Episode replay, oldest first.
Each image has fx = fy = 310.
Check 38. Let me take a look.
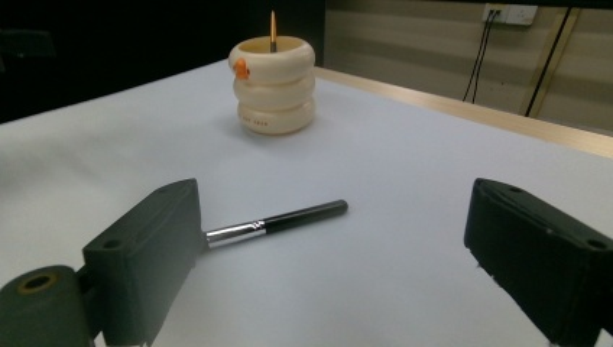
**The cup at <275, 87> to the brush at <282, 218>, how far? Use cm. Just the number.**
16.5

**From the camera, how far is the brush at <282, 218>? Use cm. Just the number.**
25.8

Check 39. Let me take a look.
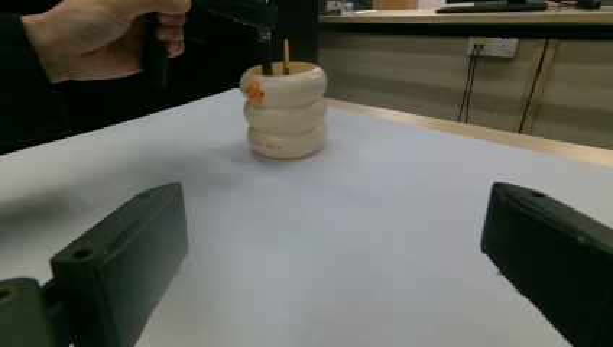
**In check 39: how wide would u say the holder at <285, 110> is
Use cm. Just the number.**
9.7

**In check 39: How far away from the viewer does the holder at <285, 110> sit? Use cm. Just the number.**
34.6

